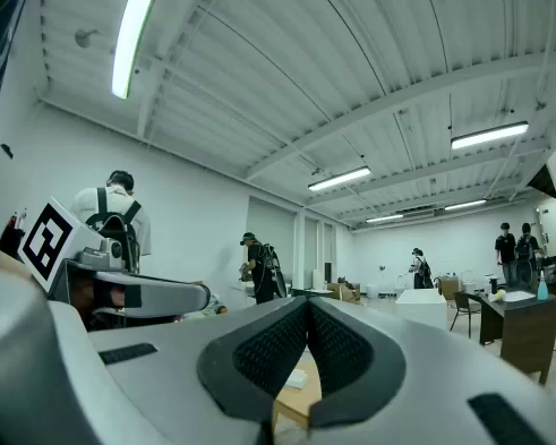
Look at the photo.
- please estimate depth for pixel (336, 178)
Measure in metres. Use a full sentence.
- Relative to the camera, pixel (336, 178) sits at a depth of 2.62 m.
- Report the depth value at pixel (293, 122). Measure in metres. Use a full sentence.
- Relative to the camera, pixel (293, 122) sits at a depth of 1.99 m.
- What's the as-the-crow-flies distance from pixel (186, 142) to pixel (351, 93), in metres? Use a full sentence.
- A string stretched from pixel (186, 142) to pixel (351, 93) would measure 2.50 m.
- Please tell me the depth of pixel (351, 93) as seen from the camera. Measure in metres. Use a full sentence.
- The camera is separated from pixel (351, 93) by 1.43 m.
